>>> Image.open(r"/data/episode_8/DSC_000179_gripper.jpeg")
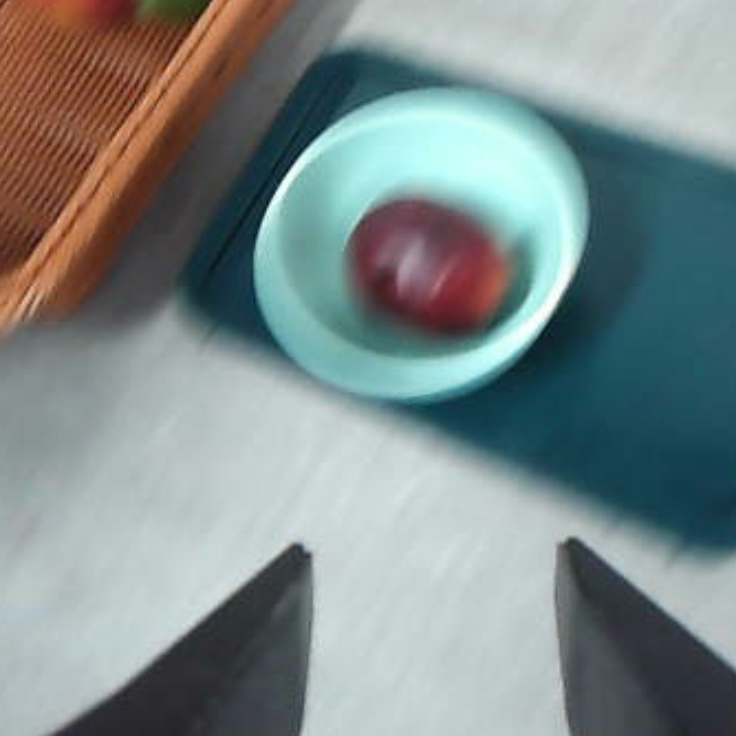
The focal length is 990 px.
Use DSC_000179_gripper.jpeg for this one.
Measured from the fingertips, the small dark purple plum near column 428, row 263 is 25 centimeters away.
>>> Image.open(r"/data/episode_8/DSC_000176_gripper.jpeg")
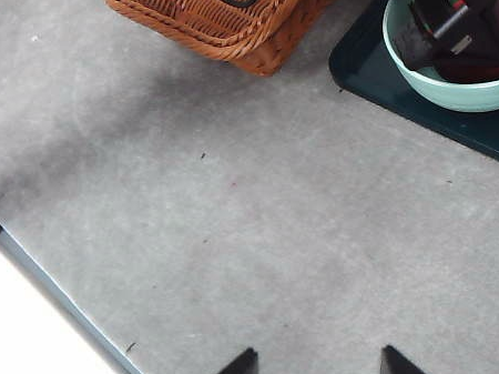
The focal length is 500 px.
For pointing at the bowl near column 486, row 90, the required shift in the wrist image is up.
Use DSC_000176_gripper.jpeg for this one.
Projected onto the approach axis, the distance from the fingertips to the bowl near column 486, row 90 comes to 19 centimeters.
